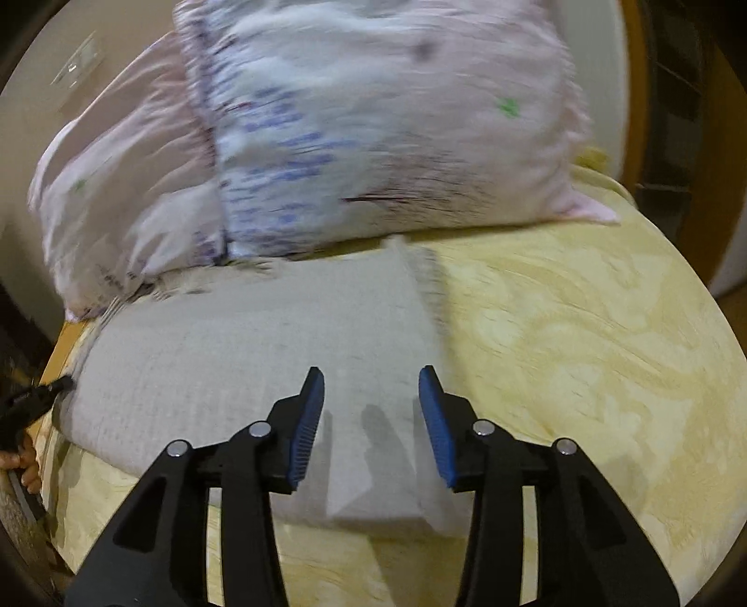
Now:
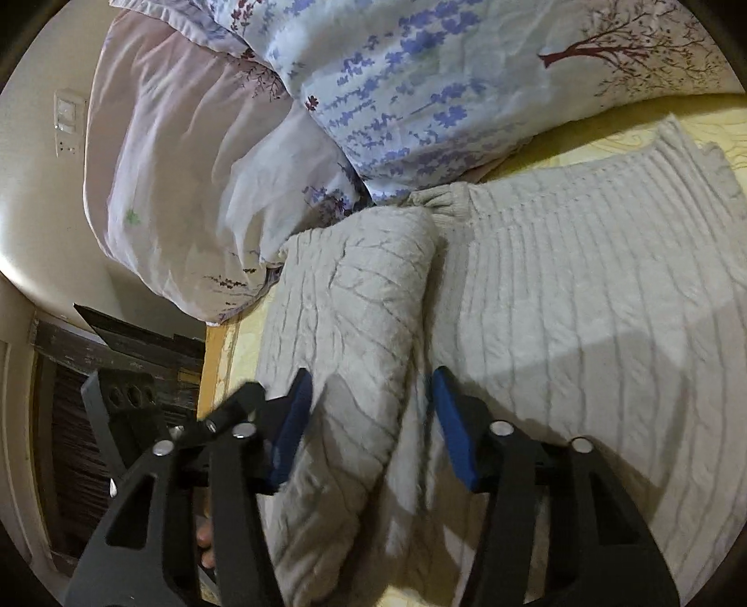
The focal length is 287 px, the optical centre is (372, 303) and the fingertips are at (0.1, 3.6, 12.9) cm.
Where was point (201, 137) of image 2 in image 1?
[155, 165]
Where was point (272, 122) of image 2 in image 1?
[198, 180]
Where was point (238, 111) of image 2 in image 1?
[185, 162]
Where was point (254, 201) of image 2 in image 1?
[163, 225]
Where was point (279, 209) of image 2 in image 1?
[174, 238]
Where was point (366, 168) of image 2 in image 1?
[233, 234]
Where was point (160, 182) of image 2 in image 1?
[114, 177]
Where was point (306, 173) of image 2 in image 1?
[200, 224]
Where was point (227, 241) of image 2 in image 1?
[129, 245]
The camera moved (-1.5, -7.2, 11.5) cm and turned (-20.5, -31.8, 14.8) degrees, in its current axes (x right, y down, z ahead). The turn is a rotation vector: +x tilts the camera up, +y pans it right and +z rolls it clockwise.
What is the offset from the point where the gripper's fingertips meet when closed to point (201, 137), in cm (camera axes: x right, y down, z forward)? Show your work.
Match in image 1: (155, 165)
Lens distortion: too large to triangulate
Depth ≈ 18.3 cm
Right of the camera ≈ -14.7 cm
Down from the camera ≈ -14.3 cm
From the fingertips = (right, down, depth) − fingertips = (-14.7, -14.3, 18.3) − (0.1, 3.6, 12.9) = (-14.8, -17.9, 5.4) cm
If I closed now, would that point be between the fingertips? no
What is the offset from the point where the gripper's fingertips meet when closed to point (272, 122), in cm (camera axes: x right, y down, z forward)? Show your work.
Match in image 1: (198, 180)
Lens distortion: too large to triangulate
Depth ≈ 19.0 cm
Right of the camera ≈ -8.2 cm
Down from the camera ≈ -14.9 cm
From the fingertips = (right, down, depth) − fingertips = (-8.2, -14.9, 19.0) − (0.1, 3.6, 12.9) = (-8.3, -18.5, 6.1) cm
If I closed now, would that point be between the fingertips? no
